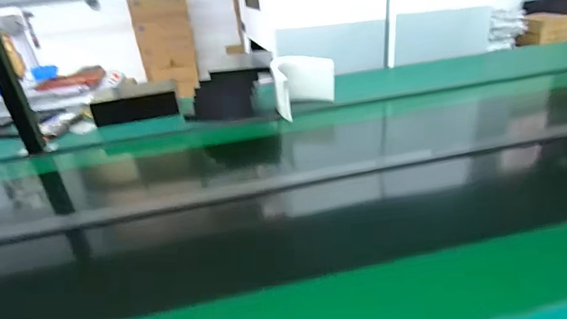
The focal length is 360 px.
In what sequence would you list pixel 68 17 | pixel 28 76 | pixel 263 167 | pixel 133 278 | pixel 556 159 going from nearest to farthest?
1. pixel 133 278
2. pixel 263 167
3. pixel 556 159
4. pixel 28 76
5. pixel 68 17

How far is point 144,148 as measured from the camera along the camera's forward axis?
116.1 cm

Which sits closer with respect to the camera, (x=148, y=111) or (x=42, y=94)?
(x=148, y=111)

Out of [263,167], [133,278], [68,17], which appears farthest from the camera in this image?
[68,17]

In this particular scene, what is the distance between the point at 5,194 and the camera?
1.514 metres

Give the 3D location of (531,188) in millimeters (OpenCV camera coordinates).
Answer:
(1055, 121, 1521)

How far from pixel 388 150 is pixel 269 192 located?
28.25 inches

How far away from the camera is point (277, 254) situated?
3.850 feet

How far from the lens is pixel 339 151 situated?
1205 millimetres

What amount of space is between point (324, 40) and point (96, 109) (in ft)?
2.906

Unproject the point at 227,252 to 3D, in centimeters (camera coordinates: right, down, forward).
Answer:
(-18.0, 30.0, 115.5)

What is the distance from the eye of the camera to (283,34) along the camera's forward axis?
1.417m

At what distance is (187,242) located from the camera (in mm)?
1114

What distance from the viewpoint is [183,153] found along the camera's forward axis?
1.190 m

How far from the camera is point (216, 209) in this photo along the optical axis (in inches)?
45.29

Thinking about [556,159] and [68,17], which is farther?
[68,17]

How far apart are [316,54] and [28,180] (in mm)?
1319

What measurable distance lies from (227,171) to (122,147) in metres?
0.342

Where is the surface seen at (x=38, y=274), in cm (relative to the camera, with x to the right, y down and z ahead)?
(-75.1, 35.3, 109.6)

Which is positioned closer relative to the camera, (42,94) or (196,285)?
(196,285)

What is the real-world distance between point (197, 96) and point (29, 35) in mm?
1417

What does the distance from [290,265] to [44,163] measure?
0.820 m

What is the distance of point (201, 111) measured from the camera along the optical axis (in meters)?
1.144
